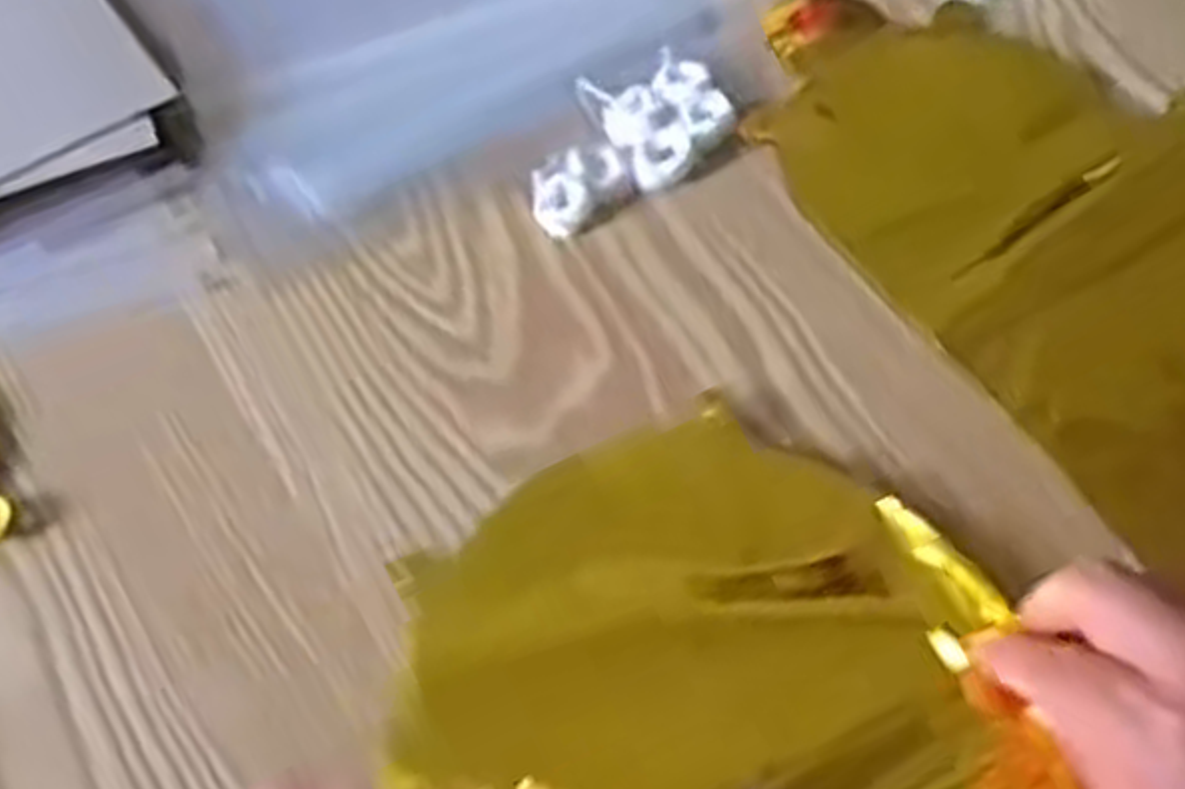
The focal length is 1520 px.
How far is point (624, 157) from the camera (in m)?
0.546
